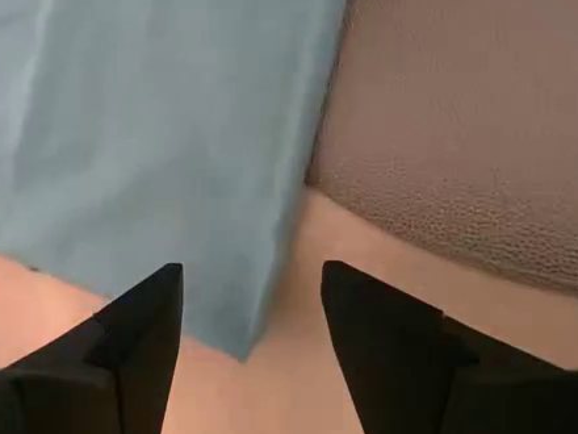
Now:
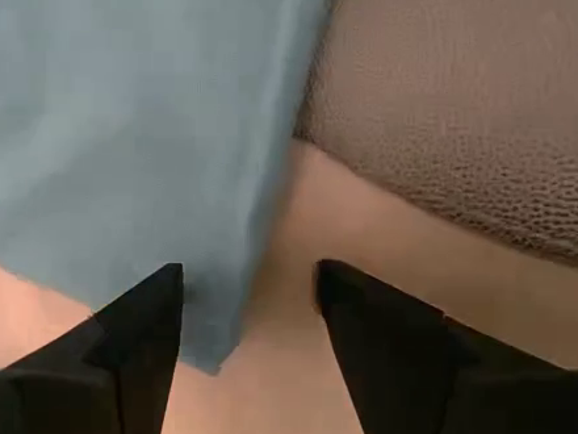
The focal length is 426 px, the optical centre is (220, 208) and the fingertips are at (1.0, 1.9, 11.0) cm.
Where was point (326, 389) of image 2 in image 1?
[332, 390]
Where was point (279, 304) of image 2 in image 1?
[294, 314]
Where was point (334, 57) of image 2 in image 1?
[335, 120]
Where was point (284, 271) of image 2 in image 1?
[298, 286]
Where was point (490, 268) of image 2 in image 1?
[479, 291]
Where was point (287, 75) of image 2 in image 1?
[303, 120]
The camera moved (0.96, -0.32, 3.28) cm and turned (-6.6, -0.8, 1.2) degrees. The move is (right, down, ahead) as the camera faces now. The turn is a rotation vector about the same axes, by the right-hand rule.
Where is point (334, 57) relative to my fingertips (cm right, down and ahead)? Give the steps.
Match in image 1: (335, 120)
Lens distortion: small
Corrected for the turn = (335, 120) rotated by (6.6, 0.8, -1.2) degrees = (343, 64)
Shift in x = 343 - 334 = 9 px, too small to triangulate
Estimated depth ~ 9.9 cm
Right of the camera = (x - centre x) * depth / focal length = (334 - 220) * 9.9 / 426 = 2.6 cm
Down from the camera = (y - centre y) * depth / focal length = (57 - 208) * 9.9 / 426 = -3.5 cm
From the fingertips = (right, down, depth) - fingertips = (2.6, -3.5, 9.9) - (1.0, 1.9, 11.0) = (1.6, -5.4, -1.1) cm
Would the fingertips close on that exact spot? no
